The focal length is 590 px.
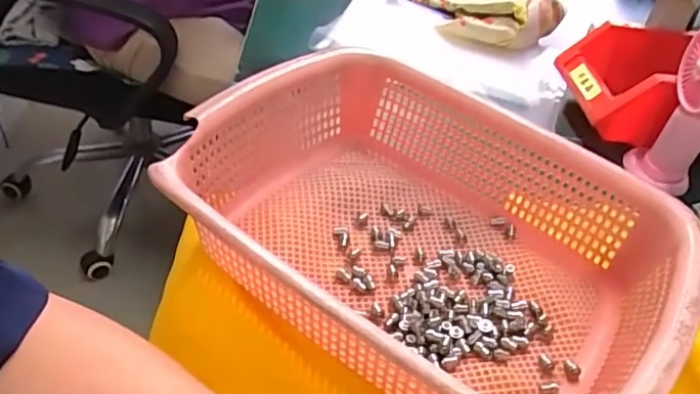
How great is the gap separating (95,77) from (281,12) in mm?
373

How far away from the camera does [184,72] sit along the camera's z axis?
1.031m

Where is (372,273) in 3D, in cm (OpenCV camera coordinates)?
(1.5, 5.0, 38.4)

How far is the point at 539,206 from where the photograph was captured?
0.420 m

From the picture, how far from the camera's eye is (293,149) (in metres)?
0.448

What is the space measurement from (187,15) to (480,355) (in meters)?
0.892

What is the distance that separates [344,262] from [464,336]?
9.2 cm

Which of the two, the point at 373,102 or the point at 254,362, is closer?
the point at 254,362

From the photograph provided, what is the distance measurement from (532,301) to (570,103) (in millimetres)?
336

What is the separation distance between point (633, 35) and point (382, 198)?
35.3 centimetres

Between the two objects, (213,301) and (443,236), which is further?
(443,236)

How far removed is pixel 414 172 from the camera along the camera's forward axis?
46.0 cm

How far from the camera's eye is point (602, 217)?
39.3cm

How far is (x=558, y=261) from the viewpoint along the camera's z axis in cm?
41.5

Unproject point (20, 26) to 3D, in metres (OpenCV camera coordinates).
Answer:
(-0.619, -0.322, 1.152)

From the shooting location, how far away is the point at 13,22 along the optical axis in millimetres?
1149

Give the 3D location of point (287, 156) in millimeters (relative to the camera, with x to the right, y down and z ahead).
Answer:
(-46, -30, 444)

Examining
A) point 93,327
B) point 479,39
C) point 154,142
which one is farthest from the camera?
point 154,142

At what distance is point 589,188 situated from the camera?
39.2 cm

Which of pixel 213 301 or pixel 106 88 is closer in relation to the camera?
pixel 213 301

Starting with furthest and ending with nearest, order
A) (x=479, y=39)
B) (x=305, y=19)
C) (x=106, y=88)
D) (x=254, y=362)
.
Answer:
(x=106, y=88)
(x=305, y=19)
(x=479, y=39)
(x=254, y=362)

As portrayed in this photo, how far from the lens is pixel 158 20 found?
96.9 centimetres

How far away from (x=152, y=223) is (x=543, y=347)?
131.6 centimetres
